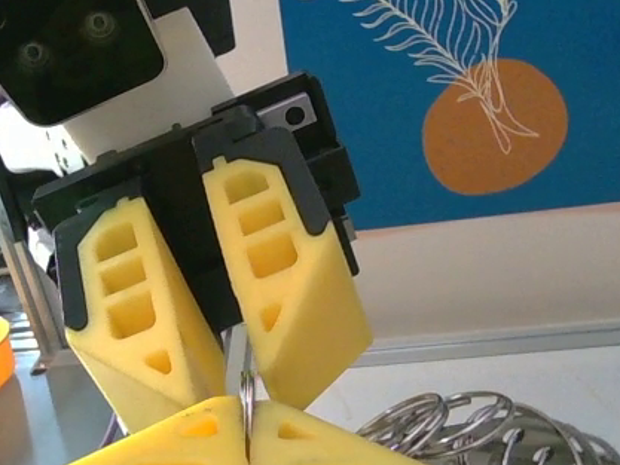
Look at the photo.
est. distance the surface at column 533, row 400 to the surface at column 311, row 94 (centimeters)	55.6
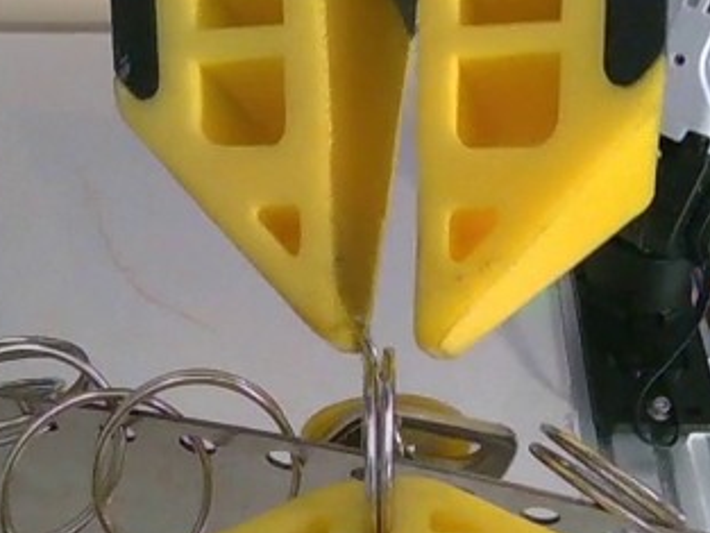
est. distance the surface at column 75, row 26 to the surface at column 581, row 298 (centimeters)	52.3
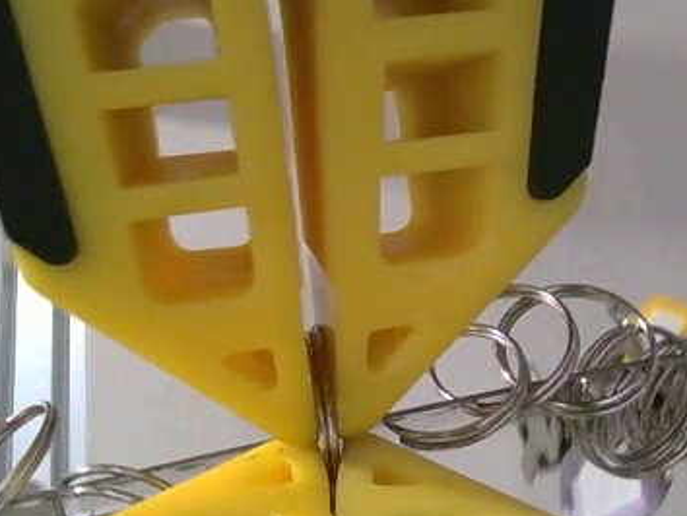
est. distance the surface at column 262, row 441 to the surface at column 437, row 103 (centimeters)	36.0
